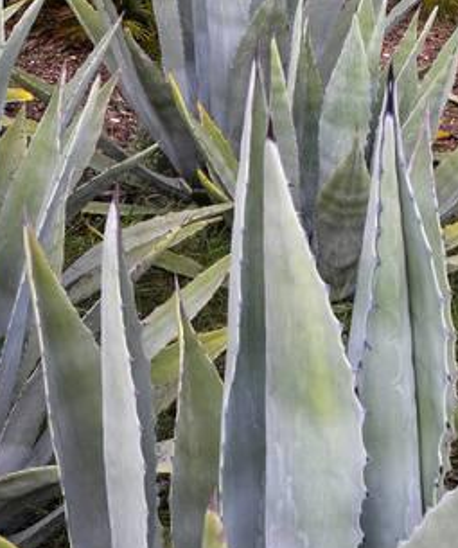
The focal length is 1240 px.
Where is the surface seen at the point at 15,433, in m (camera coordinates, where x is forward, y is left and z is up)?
(1.75, 0.30, -0.23)

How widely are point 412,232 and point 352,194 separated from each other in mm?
1443

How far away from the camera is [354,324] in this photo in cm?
105

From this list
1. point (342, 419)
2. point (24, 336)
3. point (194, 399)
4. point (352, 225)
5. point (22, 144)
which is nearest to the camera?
point (342, 419)

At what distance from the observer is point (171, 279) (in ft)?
9.03

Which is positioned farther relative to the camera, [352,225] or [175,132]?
[175,132]

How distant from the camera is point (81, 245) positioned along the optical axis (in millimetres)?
2864

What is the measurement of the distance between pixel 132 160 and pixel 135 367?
1.38 metres

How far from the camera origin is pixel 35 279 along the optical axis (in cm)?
110

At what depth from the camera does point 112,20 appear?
3.07 metres

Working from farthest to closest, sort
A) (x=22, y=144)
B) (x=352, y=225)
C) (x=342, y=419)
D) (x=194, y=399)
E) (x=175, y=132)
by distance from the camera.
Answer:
(x=175, y=132), (x=352, y=225), (x=22, y=144), (x=194, y=399), (x=342, y=419)

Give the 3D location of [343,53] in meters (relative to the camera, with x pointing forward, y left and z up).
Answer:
(2.39, -0.22, 0.42)

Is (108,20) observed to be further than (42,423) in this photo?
Yes

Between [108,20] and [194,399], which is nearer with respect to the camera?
[194,399]

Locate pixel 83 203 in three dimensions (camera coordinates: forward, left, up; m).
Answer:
(2.61, 0.31, 0.15)

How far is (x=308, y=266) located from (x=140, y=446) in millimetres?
204

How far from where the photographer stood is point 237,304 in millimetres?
973

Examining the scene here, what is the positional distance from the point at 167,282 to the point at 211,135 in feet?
1.15

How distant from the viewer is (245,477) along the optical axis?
1.04m

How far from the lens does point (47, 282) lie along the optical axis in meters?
1.11

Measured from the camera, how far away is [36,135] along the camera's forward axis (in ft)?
5.99

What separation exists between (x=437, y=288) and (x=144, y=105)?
2093 millimetres

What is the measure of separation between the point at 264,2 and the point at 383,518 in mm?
1836
